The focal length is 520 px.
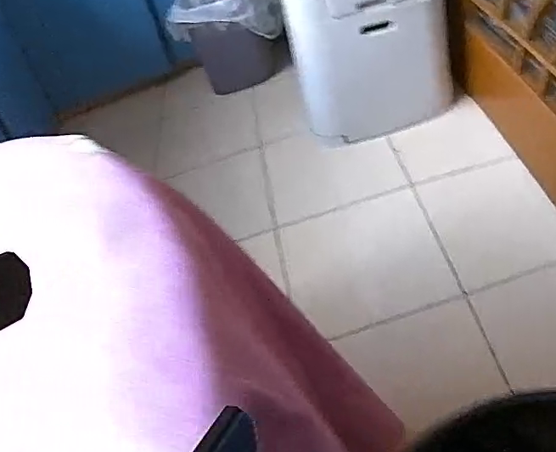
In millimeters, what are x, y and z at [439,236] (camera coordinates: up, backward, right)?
(-19, -949, 303)

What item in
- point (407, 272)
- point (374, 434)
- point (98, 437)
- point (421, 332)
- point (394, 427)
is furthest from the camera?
point (407, 272)

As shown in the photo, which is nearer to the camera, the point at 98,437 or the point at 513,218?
the point at 98,437

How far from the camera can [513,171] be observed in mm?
1003

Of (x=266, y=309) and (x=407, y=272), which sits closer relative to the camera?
(x=266, y=309)

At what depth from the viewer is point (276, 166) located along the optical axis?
4.029 feet

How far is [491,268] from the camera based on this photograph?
0.864 meters

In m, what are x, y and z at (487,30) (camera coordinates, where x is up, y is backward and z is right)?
(0.423, -0.979, 0.416)

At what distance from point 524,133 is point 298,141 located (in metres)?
0.542

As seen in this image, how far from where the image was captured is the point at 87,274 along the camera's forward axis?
242mm

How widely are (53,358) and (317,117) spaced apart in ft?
3.449

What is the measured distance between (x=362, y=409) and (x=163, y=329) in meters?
0.438

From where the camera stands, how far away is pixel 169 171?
135.3 cm

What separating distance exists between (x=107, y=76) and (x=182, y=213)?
154.9cm

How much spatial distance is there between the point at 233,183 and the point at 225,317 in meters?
1.028

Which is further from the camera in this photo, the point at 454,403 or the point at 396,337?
the point at 396,337

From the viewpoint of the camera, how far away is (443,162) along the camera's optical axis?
3.540 feet

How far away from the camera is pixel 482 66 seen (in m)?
1.049

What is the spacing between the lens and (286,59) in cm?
153.5

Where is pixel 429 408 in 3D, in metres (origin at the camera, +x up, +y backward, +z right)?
(-0.279, -0.735, 0.224)

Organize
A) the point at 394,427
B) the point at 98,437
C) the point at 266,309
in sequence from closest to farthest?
the point at 98,437
the point at 266,309
the point at 394,427

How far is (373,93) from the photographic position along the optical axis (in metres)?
1.123

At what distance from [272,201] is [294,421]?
0.936m
